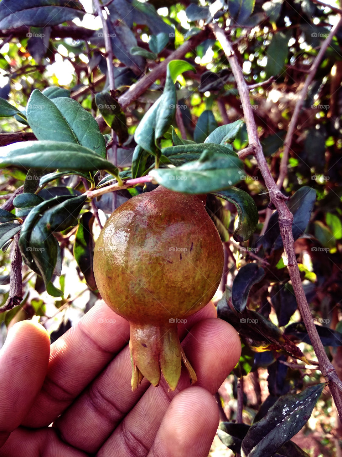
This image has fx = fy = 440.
Check whether the width of the pomegranate fruit located at 158,275 is under 0.07 m.
=> yes
How long would the pomegranate fruit located at 158,275 be if I held it up to a ruler? Answer in m.
=> 0.084 m
Teleop here, how wide is the dark green leaf located at 201,174 so I can set the jaws? Answer in m.
=> 0.016 m
Which object has the greater depth, the dark green leaf located at 201,174 or the green leaf located at 46,238?
=> the green leaf
Give the depth of the pomegranate fruit located at 158,275 relative to the camera. Answer in m.
=> 0.177 m
Please estimate how far the dark green leaf located at 201,174 lies from the green leaf located at 46,238. Answer in m.
=> 0.066 m
